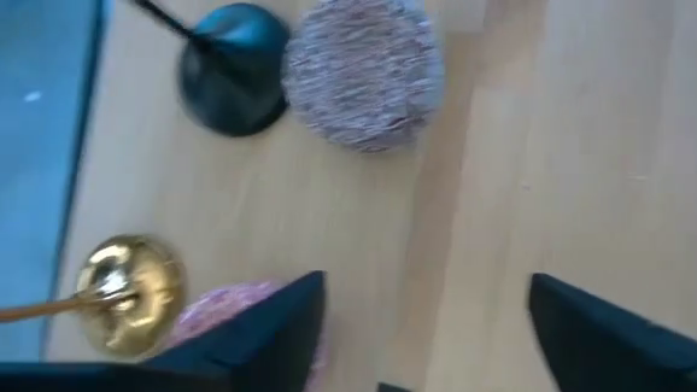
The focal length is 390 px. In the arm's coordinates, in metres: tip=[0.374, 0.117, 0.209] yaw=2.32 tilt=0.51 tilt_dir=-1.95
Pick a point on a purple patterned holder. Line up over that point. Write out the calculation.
Purple patterned holder: pixel (226, 300)
Spot straight below the gripper: (465, 271)
Offset right in the picture ≈ -0.086 m
Offset up in the picture ≈ -0.007 m
Picture right, in the arm's axes = (cos(yaw), sin(yaw)) = (cos(2.32), sin(2.32)) = (-0.681, 0.732)
Picture up, in the arm's axes = (-sin(yaw), cos(yaw)) = (-0.732, -0.681)
Move = offset right × picture right + offset up × picture up = -0.086 × (-0.681, 0.732) + (-0.007) × (-0.732, -0.681) = (0.064, -0.058) m
Target = tip + move = (0.374, 0.117) + (0.064, -0.058) = (0.438, 0.059) m
Length of the move = √(0.064² + (-0.058)²) = 0.086 m
Lined up before moving (within 0.02 m)? 0.086 ≥ 0.02, so no
